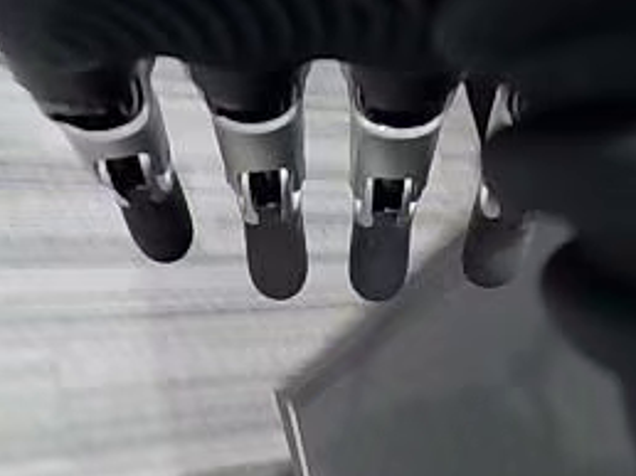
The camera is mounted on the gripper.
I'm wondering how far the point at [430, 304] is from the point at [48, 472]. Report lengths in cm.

39.1 cm

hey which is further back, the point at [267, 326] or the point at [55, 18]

The point at [267, 326]

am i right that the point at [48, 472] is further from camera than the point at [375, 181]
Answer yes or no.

Yes

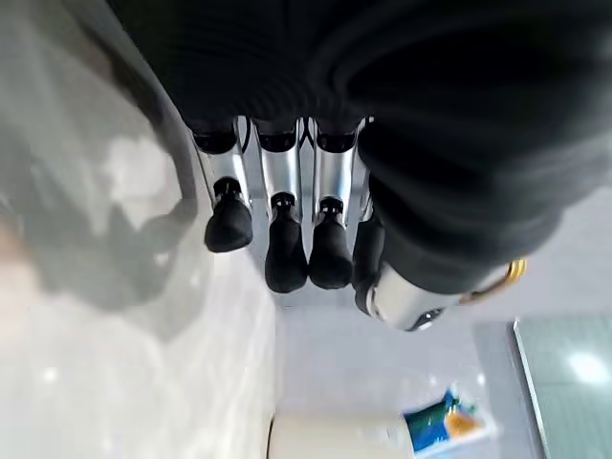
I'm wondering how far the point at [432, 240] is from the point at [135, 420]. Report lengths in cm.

10.2 cm

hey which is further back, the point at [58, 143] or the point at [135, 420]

The point at [135, 420]

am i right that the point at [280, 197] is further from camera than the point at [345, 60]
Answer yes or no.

Yes

